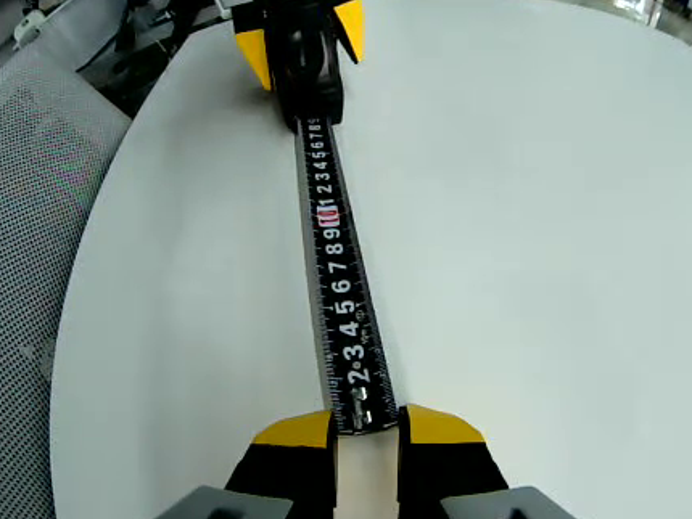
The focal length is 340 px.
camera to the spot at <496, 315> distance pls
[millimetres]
140 mm
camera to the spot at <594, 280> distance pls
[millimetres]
139 mm
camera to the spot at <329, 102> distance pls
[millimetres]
212 mm
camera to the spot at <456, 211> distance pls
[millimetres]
170 mm
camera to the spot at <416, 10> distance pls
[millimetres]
346 mm
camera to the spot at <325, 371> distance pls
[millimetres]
125 mm
